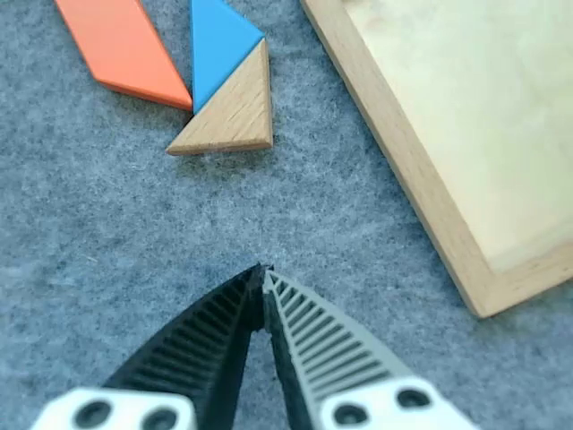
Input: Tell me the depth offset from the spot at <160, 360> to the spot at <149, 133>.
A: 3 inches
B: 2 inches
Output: B
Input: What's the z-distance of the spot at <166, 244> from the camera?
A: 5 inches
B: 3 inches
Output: A
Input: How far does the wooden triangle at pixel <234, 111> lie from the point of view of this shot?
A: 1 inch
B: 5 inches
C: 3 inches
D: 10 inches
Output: B
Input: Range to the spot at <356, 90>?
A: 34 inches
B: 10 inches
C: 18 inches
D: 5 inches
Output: D
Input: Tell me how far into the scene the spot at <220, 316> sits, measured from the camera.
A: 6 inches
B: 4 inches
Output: B
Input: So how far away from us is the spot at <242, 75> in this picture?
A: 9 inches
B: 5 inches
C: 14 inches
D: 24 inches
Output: B
